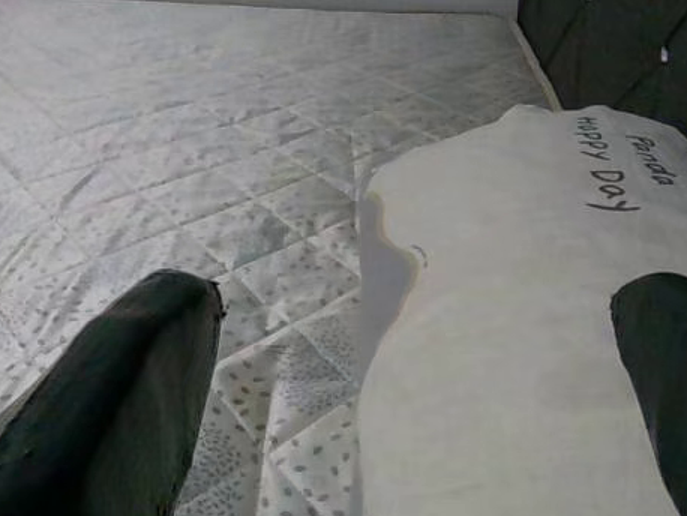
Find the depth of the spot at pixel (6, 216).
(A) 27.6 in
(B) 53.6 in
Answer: A
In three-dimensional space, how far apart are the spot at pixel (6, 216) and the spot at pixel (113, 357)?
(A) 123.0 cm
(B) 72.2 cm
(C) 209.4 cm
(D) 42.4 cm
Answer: B
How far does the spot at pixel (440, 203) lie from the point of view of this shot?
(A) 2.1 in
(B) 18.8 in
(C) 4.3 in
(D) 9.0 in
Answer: B
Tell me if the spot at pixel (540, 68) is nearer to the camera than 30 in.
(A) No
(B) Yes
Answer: A
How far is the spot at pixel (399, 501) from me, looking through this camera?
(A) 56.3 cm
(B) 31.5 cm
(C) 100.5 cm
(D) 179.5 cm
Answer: B
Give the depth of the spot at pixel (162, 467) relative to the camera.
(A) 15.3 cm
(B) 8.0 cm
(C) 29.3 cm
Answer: B
